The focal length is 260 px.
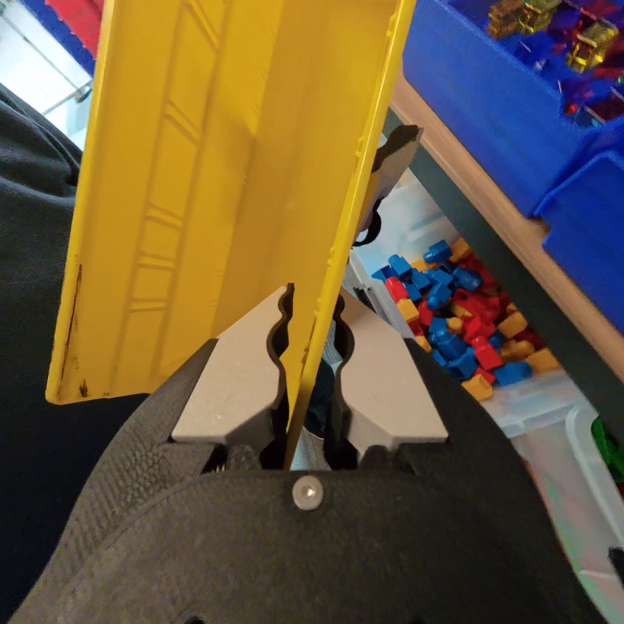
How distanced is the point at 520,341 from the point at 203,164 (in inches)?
24.62

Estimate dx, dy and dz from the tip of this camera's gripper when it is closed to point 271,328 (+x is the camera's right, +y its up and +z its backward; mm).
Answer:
(-16, -21, 55)

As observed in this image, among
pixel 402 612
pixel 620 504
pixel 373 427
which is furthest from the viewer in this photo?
pixel 620 504

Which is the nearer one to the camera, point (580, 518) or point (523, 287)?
point (523, 287)

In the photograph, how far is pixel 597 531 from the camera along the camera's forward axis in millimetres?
314

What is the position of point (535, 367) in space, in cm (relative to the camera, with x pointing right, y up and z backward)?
(41.3, -10.2, -48.4)

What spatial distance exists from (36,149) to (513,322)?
2.318ft

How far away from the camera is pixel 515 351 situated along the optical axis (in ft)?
1.688

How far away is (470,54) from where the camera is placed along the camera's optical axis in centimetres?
22.6

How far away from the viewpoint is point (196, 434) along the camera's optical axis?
0.207 ft

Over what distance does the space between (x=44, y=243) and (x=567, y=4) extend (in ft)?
1.803

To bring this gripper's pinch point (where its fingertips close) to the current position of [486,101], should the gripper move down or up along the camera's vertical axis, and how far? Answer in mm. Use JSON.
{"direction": "up", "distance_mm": 172}

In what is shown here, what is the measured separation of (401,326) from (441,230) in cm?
32.2

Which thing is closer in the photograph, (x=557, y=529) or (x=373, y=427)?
(x=373, y=427)

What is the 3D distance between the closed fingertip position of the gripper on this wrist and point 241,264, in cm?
7.1

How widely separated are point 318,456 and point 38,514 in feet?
2.765

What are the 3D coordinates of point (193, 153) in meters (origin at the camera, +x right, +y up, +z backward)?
(-0.065, 0.087, -0.144)

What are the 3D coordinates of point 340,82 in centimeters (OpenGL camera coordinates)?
(2.0, 16.1, -18.4)

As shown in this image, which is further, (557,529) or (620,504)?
(557,529)

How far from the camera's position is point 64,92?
3340mm

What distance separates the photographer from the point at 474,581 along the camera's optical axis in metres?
0.040

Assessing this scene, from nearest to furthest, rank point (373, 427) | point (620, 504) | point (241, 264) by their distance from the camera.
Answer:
point (373, 427) → point (241, 264) → point (620, 504)

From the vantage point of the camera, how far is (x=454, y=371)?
526 mm

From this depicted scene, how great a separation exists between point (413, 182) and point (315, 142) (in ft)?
1.238

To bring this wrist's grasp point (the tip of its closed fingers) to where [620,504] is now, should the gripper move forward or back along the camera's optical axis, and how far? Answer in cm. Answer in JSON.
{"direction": "forward", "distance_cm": 11.7}

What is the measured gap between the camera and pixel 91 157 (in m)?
0.094

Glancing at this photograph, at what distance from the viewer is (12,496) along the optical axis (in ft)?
0.365
